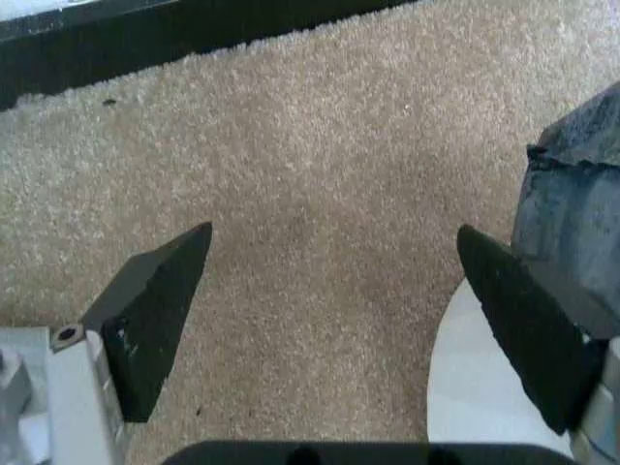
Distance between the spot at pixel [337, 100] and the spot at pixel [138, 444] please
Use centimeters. 25.0 centimeters
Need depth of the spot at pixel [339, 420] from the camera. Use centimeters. 22.3 centimeters
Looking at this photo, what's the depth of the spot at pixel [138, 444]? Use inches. 8.2 inches
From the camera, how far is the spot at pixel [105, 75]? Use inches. 9.8 inches
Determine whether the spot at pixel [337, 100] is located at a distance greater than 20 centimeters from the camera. yes
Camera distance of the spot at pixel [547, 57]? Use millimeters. 309 millimeters
